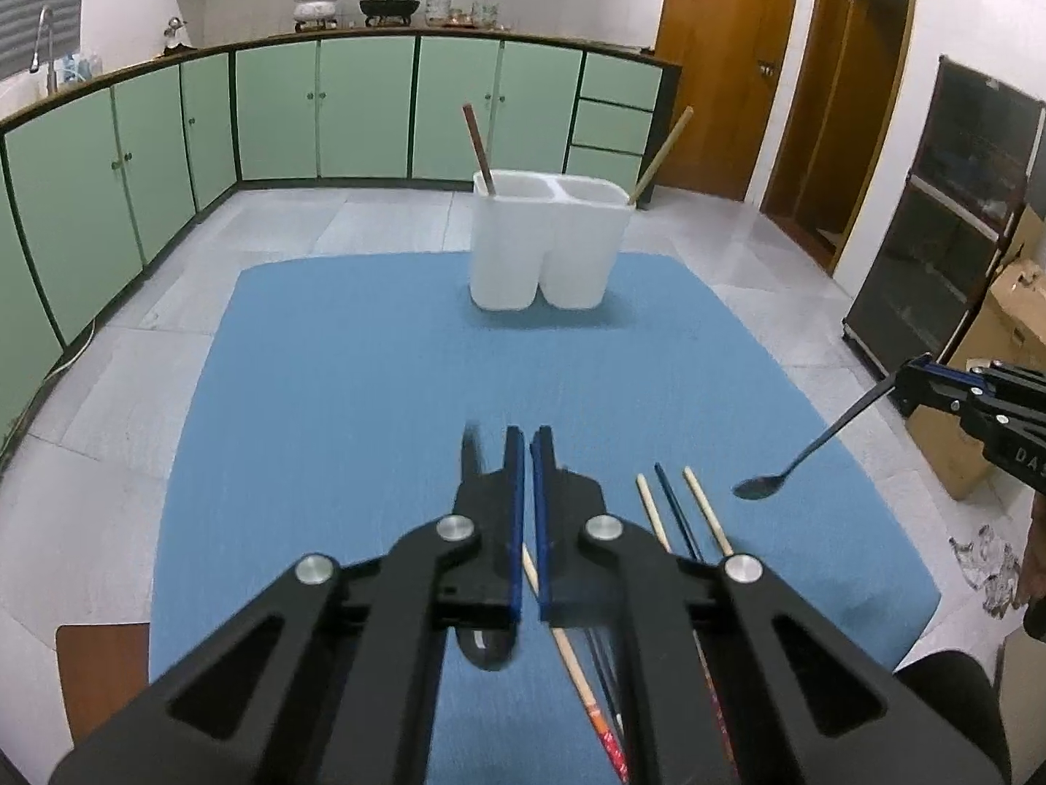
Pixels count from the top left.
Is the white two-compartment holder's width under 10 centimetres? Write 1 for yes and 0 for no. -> 0
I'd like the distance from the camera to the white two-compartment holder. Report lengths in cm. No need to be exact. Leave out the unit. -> 42
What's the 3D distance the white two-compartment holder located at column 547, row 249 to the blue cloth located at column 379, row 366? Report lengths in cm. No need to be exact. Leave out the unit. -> 19
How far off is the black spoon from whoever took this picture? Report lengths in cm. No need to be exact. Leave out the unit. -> 20
